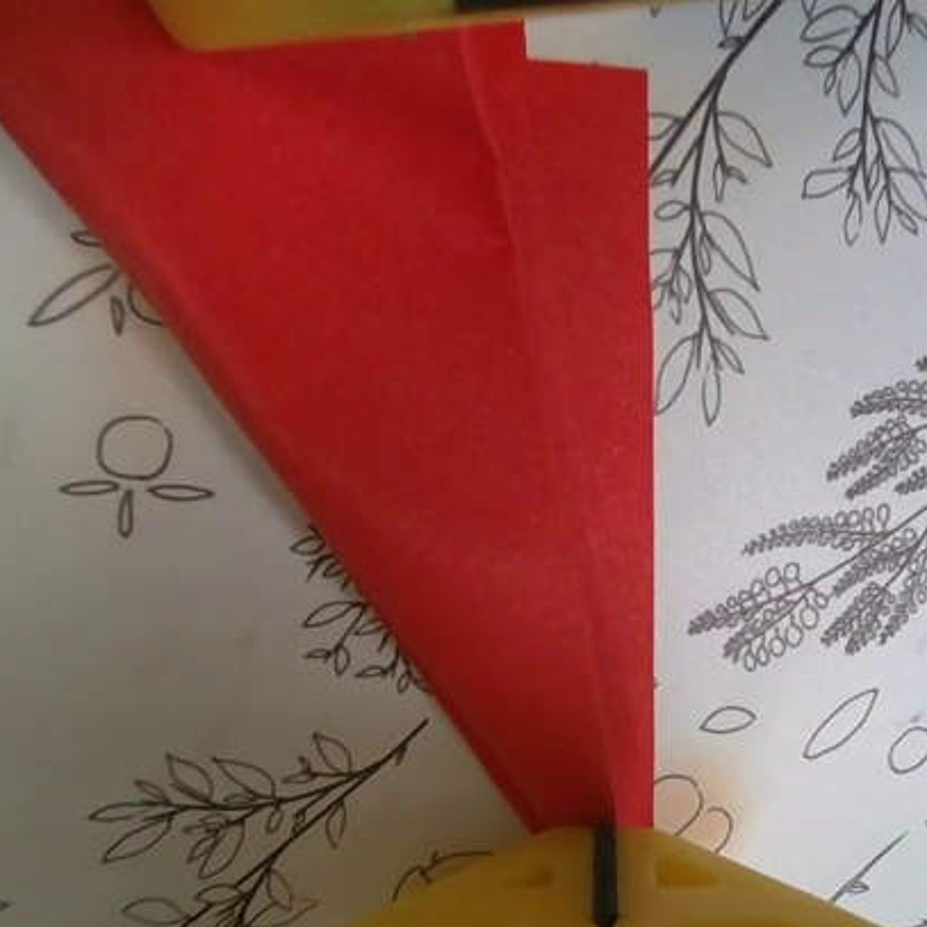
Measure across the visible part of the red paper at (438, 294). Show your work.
True span: about 4.5 cm
Opposite edges: (250, 436), (643, 140)
Apparent span = sqrt((643 - 250)^2 + (436 - 140)^2) = 492 px
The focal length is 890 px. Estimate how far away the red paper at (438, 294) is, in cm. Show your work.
Distance = focal length * true span / apparent span = 890 * 4.5 / 492 = 8.1 cm
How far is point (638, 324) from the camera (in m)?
0.09
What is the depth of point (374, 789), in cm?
8.7
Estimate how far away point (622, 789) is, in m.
0.10
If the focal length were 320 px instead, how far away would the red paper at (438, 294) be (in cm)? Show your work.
Distance = focal length * true span / apparent span = 320 * 4.5 / 492 = 2.9 cm
